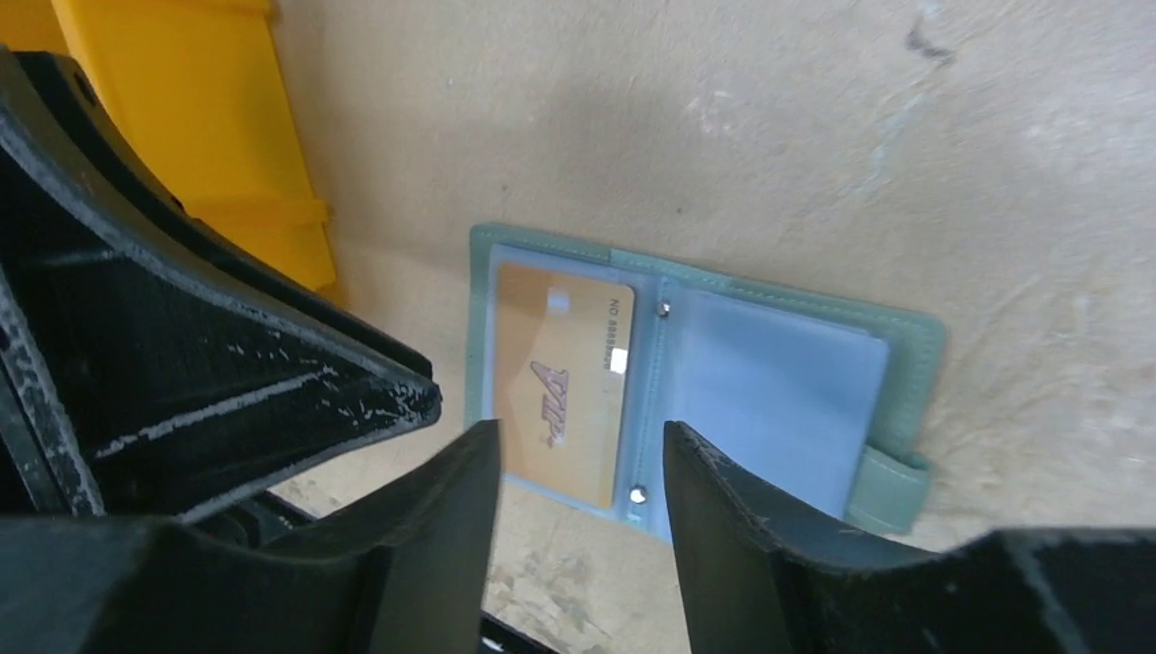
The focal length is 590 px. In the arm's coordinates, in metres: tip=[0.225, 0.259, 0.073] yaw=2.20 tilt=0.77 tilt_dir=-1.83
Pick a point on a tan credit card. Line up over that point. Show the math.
Tan credit card: at (563, 314)
Going straight down, the gripper lands at: (671, 379)
Gap right in the picture ~ -0.039 m
Gap up in the picture ~ 0.018 m
Picture right, in the arm's axes = (cos(yaw), sin(yaw)) = (cos(2.20), sin(2.20)) = (-0.589, 0.808)
Picture up, in the arm's axes = (-sin(yaw), cos(yaw)) = (-0.808, -0.589)
Move = gap right * picture right + gap up * picture up = -0.039 * (-0.589, 0.808) + 0.018 * (-0.808, -0.589) = (0.008, -0.042) m
Target = tip + move = (0.225, 0.259) + (0.008, -0.042) = (0.233, 0.217) m
Length of the move = sqrt(0.008**2 + (-0.042)**2) = 0.043 m
Lined up already (within 0.02 m)? 0.043 >= 0.02, so no
